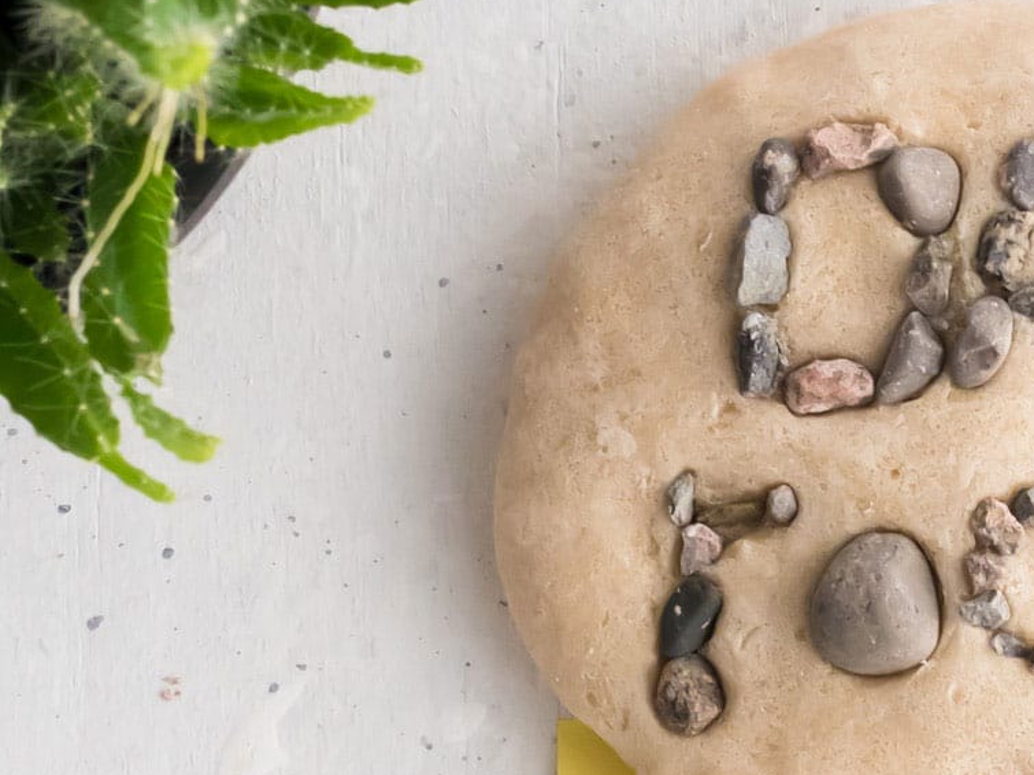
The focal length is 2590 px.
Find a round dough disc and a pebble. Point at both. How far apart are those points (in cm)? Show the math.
Round dough disc: pixel (971, 722), depth ≈ 29.4 cm
Pebble: pixel (875, 605), depth ≈ 28.9 cm
Offset in the image plane ≈ 1.7 cm
Depth offset = 29.4 − 28.9 = 0.5 cm
Total distance = √(offset in the image plane² + depth offset²) = √(1.7² + 0.5²) = 1.8 cm
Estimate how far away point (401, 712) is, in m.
0.317
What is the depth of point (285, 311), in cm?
31.8
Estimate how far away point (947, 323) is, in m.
0.296
